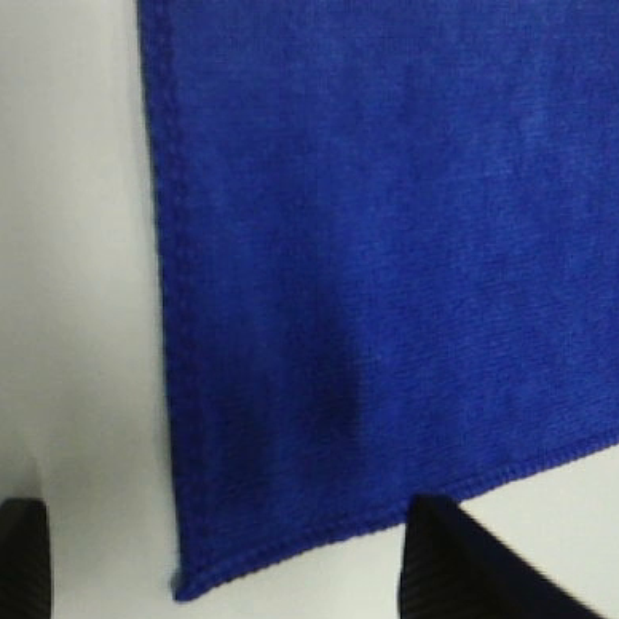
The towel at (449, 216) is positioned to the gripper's right.
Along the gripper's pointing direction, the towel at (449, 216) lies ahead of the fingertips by 4.7 centimeters.
